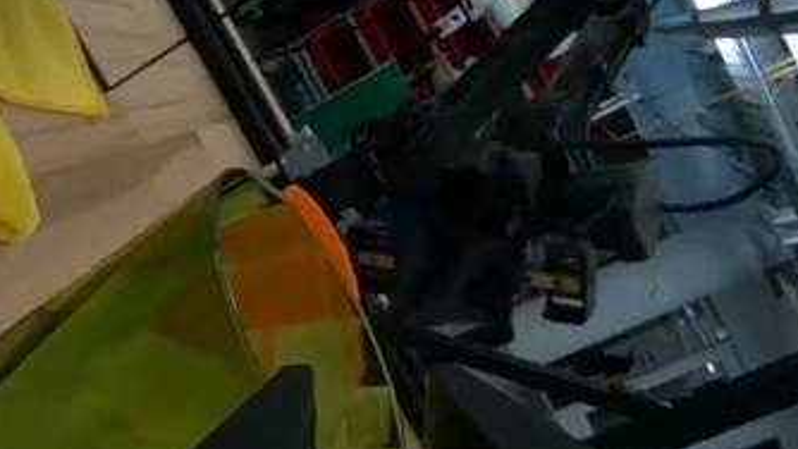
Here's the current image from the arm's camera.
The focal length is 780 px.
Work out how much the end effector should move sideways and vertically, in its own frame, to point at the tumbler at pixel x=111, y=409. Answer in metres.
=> left 0.054 and down 0.033
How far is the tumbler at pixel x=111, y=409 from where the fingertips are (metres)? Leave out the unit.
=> 0.084
